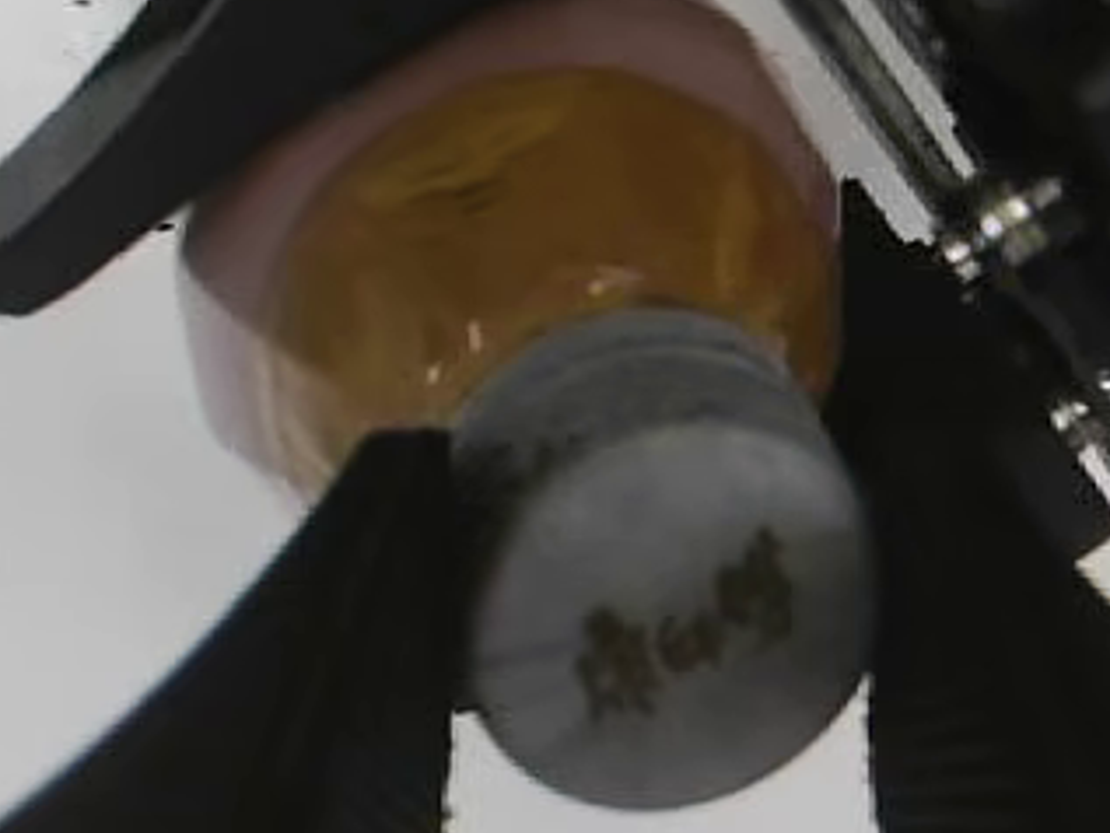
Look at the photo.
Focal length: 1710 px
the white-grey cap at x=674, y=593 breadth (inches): 0.9
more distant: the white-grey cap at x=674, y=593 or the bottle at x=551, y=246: bottle
